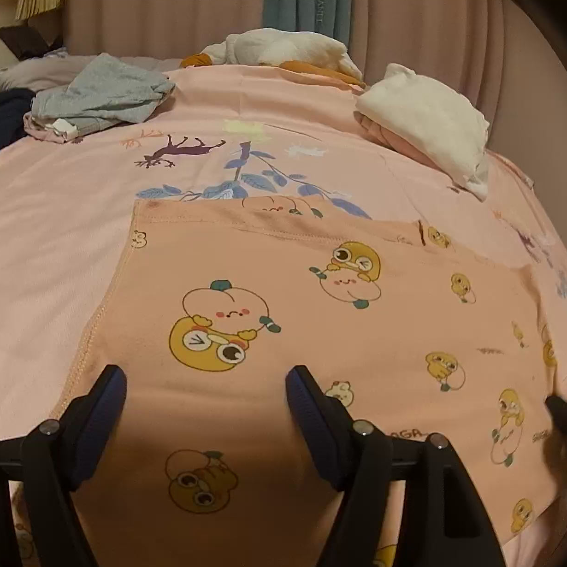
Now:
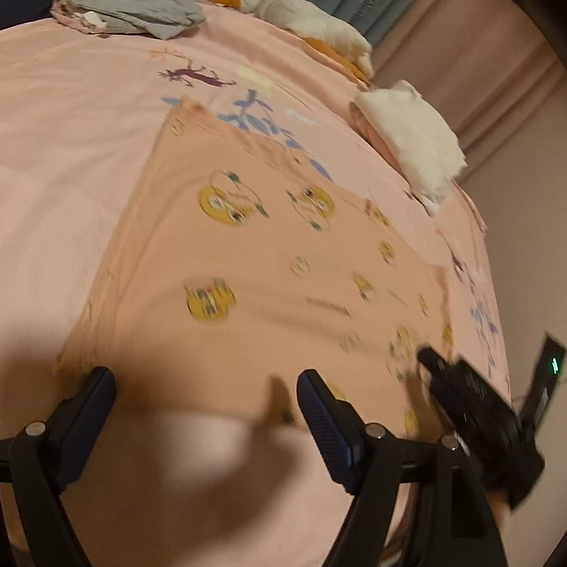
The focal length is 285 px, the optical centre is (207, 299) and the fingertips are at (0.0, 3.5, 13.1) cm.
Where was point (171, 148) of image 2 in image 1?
[135, 267]
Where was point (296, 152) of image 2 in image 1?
[312, 200]
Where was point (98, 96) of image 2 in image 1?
[64, 217]
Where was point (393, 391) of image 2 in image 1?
[504, 482]
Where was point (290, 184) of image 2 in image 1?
[312, 252]
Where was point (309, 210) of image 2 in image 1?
[347, 282]
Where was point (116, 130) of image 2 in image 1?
[82, 256]
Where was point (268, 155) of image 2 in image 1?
[269, 223]
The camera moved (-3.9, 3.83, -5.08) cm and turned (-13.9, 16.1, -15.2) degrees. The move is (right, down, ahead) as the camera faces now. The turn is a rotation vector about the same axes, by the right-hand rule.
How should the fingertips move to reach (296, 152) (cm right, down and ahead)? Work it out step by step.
In image 1: (312, 200)
Lens distortion: large, but it mostly cancels out here
Without the rotation = (312, 200) rotated by (13.9, -16.1, 15.2) degrees = (266, 149)
Parallax in x = 266 - 296 = -30 px
Pixels from centre = 266 - 207 = 59 px
Depth = (focal length * move right - pixels from centre * move ahead) / parallax = (285 * (-3.9) - 59 * (-5.08)) / (-30) = (-1111.5 - (-299.72)) / (-30) = -811.78 / (-30) = 27.1 cm
Right of the camera ≈ 9.7 cm
Down from the camera ≈ -16.1 cm
From the fingertips = (right, down, depth) - fingertips = (9.7, -16.1, 27.1) - (0.0, 3.5, 13.1) = (9.7, -19.6, 14.0) cm
Between the fingers? no
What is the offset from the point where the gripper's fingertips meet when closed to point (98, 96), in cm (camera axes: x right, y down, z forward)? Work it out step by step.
In image 1: (64, 217)
Lens distortion: too large to triangulate
Estimated depth ≈ 19.4 cm
Right of the camera ≈ -9.9 cm
Down from the camera ≈ -18.4 cm
From the fingertips = (right, down, depth) - fingertips = (-9.9, -18.4, 19.4) - (0.0, 3.5, 13.1) = (-9.9, -21.9, 6.3) cm
Between the fingers? no
